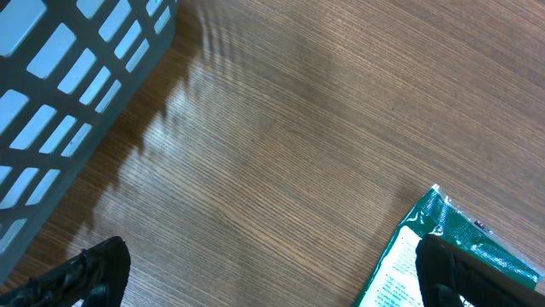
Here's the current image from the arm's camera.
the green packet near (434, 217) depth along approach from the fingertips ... 0.13 m
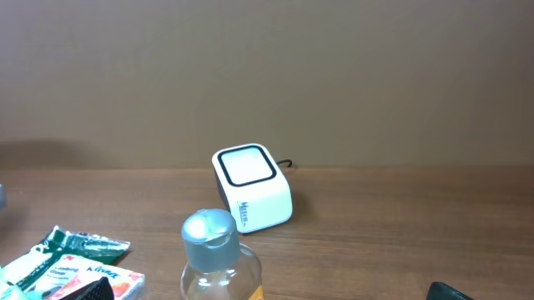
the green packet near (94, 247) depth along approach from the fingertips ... 0.28 m
